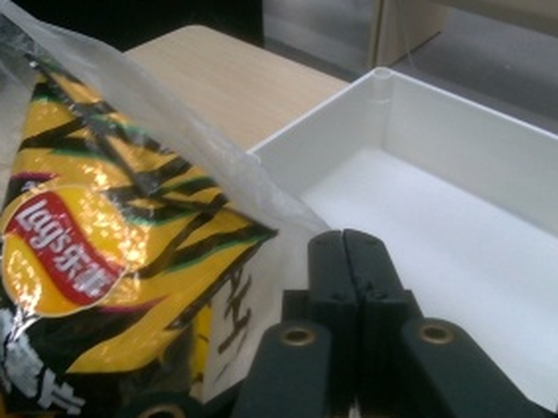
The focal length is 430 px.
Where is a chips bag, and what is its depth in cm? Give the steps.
Position in the image: (125, 237)
Endpoints: (8, 404), (155, 143)
Apparent size = √((155 − 8)² + (404 − 143)²) = 300 px
Real size ≈ 12.4 cm
Distance = focal length × real size ÷ apparent size = 430 × 12.4 ÷ 300 = 17.8 cm
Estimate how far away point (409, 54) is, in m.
1.837
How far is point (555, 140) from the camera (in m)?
0.332
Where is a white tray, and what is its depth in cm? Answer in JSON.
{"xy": [555, 249], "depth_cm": 35.8}
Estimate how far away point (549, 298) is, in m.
0.326
